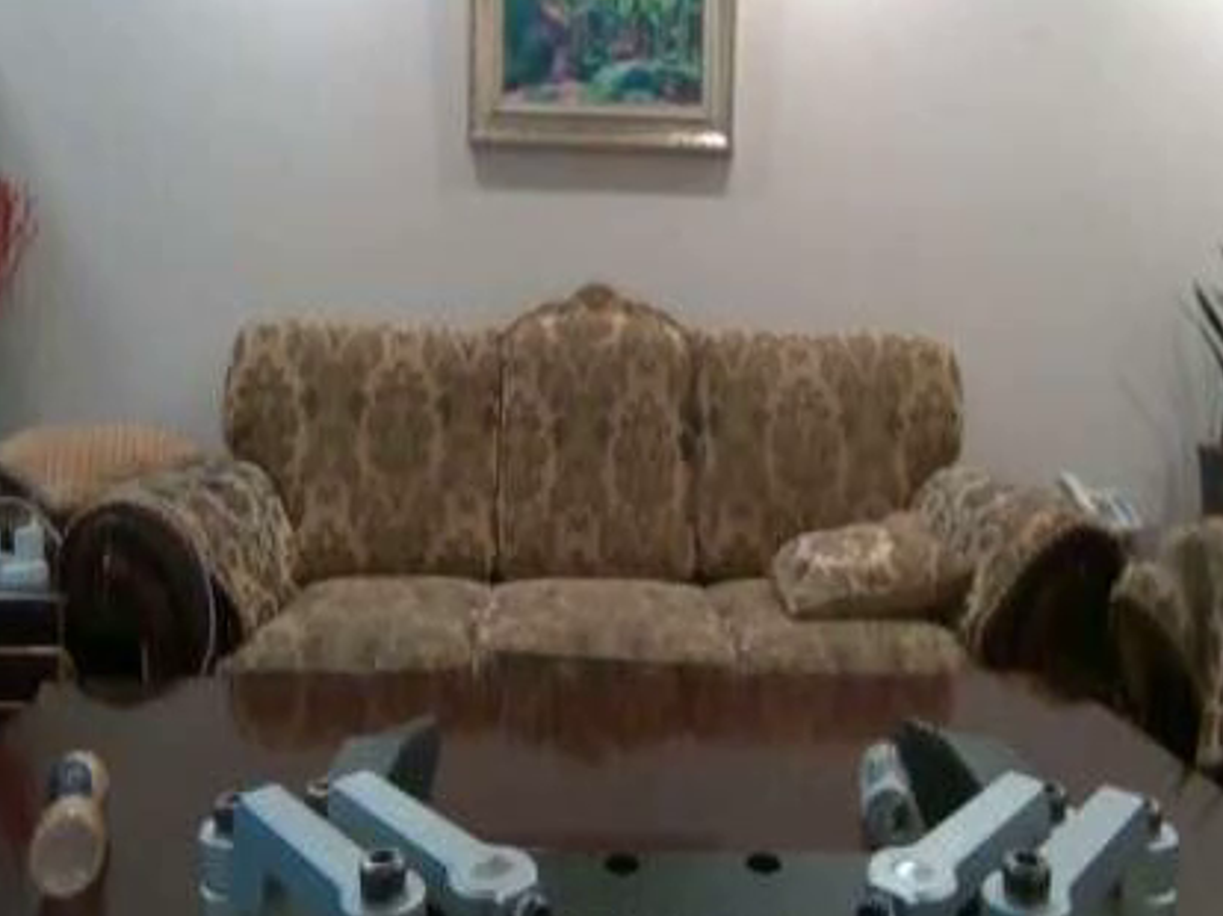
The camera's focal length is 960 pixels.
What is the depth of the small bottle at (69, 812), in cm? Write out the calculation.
Actual span ≈ 14.9 cm
Opposite edges: (69, 752), (69, 896)
Span in pixels = 896 - 752 = 144 px
Depth = focal length × actual span / span in pixels = 960 × 14.9 / 144 = 99.3 cm
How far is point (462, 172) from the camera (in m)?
2.855
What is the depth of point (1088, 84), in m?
2.959
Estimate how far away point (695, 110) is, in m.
2.888
